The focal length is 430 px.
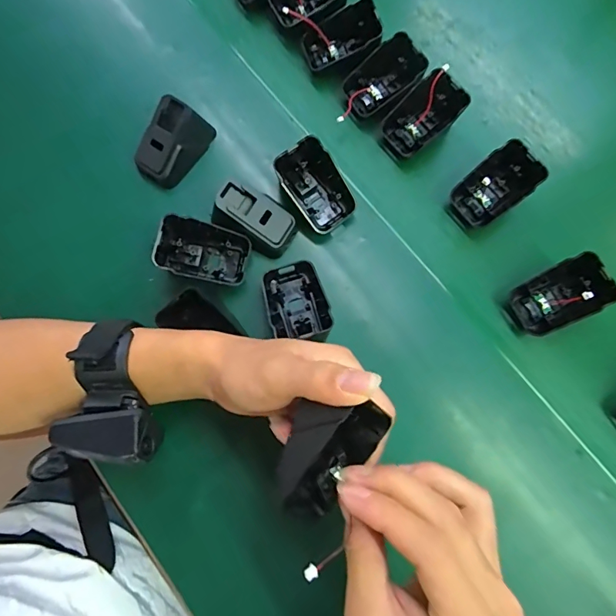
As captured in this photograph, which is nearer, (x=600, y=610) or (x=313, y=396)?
(x=313, y=396)

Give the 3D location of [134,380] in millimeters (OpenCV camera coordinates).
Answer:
(-113, 47, 278)

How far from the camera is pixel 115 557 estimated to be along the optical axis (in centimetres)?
38.2

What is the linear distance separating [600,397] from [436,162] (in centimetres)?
24.1

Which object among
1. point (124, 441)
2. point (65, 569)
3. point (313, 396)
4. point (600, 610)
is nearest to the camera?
point (313, 396)

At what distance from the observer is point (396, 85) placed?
387 mm

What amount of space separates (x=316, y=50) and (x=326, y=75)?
3.7 centimetres

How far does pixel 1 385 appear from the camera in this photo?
275mm

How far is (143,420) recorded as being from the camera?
26.9 cm

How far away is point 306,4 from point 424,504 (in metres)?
0.43

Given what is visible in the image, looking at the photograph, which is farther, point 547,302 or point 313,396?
point 547,302

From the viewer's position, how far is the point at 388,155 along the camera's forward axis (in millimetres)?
395

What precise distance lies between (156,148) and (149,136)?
1.1cm

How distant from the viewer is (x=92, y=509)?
401 mm

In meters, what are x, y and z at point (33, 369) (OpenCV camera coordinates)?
(-0.179, 0.040, 0.280)

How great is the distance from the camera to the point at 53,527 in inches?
15.69

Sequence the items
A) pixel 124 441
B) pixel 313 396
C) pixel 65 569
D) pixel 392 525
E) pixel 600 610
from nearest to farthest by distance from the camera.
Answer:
pixel 392 525 → pixel 313 396 → pixel 124 441 → pixel 600 610 → pixel 65 569

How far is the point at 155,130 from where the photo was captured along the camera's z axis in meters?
0.35

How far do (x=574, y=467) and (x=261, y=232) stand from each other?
0.29 metres

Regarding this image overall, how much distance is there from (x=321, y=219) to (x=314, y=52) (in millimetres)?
174

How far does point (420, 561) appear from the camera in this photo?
0.18 metres

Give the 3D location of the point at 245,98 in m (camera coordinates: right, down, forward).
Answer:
(-0.059, -0.197, 0.401)

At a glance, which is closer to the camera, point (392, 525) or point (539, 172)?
point (392, 525)
